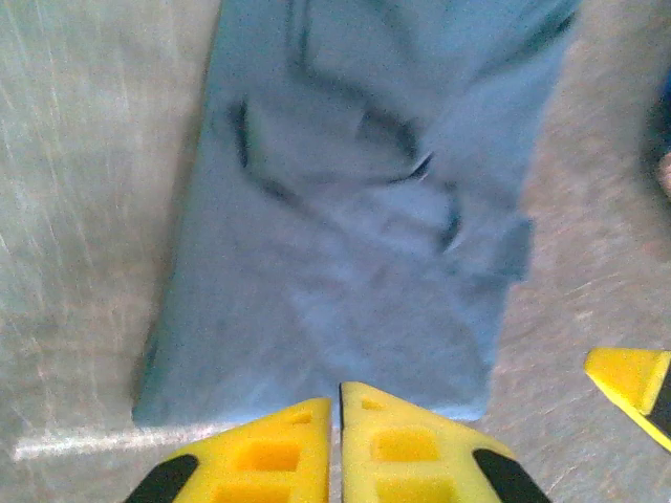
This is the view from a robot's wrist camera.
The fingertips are 14 cm off the tabletop.
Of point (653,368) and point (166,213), point (166,213) is lower.
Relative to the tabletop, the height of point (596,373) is 10 cm.
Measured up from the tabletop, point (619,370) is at 11 cm.
